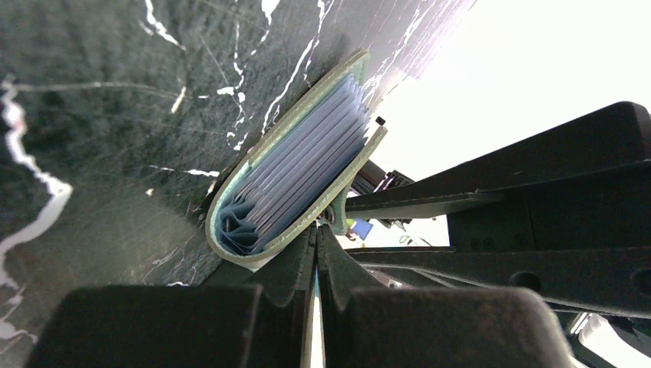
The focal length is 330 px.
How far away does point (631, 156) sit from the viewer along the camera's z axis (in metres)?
0.103

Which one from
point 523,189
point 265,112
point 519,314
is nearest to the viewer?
point 519,314

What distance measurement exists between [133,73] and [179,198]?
0.042 metres

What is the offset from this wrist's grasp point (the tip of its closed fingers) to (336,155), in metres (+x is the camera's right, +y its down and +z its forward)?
(0.009, -0.030, -0.026)

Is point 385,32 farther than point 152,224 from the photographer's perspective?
Yes

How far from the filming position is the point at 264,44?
6.3cm

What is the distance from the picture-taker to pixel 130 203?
0.061 metres

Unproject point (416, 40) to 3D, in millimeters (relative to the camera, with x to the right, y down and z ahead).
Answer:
(74, -112, 251)

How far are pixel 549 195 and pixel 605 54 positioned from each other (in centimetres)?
62.7

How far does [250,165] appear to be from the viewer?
101 mm

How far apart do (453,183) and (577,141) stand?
0.044m

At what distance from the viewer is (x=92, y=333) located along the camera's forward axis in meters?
0.031

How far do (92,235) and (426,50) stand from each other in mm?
392

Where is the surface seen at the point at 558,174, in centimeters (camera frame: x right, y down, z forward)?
(8.5, -0.5, 11.7)

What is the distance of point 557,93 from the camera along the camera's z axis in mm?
614

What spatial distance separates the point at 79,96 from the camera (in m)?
0.037

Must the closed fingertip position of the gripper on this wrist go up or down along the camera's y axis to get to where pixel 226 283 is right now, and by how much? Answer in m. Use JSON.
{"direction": "down", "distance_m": 0.036}

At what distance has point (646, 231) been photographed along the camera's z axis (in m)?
0.102

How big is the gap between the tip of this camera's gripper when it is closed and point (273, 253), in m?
0.048

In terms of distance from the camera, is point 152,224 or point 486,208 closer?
point 152,224

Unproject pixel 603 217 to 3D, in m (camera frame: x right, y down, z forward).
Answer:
(0.095, 0.010, 0.110)

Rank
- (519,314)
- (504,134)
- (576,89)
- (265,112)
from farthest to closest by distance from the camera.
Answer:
1. (504,134)
2. (576,89)
3. (265,112)
4. (519,314)

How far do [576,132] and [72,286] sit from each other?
6.09 inches

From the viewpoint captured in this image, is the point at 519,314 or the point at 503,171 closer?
the point at 519,314

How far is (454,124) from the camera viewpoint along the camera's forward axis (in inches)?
29.29

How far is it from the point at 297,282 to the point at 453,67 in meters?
0.715

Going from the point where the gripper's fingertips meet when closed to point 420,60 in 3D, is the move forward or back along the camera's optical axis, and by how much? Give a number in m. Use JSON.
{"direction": "forward", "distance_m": 0.257}
